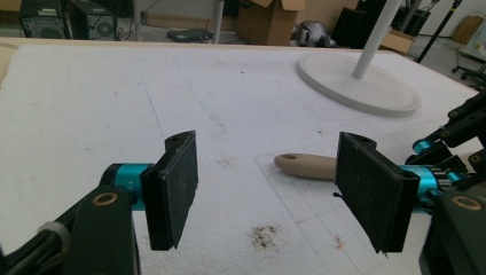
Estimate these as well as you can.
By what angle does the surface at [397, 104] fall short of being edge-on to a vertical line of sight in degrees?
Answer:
89°
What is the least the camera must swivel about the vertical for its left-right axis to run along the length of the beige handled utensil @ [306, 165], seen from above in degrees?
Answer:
8°
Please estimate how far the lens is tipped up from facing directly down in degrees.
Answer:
53°
